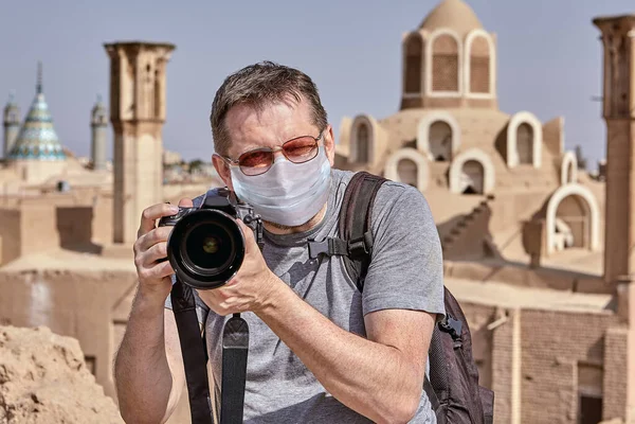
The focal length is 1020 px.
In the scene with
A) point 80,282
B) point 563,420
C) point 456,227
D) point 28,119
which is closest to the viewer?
point 563,420

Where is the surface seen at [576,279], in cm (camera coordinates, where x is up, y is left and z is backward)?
(-109, -420, -1658)

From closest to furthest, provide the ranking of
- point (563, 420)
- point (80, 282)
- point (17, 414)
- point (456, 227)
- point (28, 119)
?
point (17, 414), point (563, 420), point (80, 282), point (456, 227), point (28, 119)

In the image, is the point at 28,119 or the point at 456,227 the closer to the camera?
the point at 456,227

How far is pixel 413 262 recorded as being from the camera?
2402 mm

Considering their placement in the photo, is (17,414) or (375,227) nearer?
(375,227)

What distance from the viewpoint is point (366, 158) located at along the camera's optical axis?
26094mm

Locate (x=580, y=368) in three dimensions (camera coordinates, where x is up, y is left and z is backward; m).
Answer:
(-2.26, -3.82, -14.80)

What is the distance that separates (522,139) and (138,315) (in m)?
23.9

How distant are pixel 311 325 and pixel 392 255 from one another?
297mm

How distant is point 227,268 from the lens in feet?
7.00

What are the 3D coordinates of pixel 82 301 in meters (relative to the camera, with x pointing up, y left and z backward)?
(-1.55, 4.07, -17.66)

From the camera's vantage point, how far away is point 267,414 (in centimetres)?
248

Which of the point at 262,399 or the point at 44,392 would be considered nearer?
the point at 262,399

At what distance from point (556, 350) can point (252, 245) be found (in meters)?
13.3

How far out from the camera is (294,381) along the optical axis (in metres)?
2.48

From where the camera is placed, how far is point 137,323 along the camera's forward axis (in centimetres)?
248

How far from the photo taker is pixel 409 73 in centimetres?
2736

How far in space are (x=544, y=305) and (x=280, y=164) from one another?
525 inches

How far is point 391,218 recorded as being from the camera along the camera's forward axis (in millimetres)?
2449

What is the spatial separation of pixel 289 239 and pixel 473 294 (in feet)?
45.1

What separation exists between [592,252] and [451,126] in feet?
17.3

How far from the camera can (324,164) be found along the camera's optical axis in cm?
260
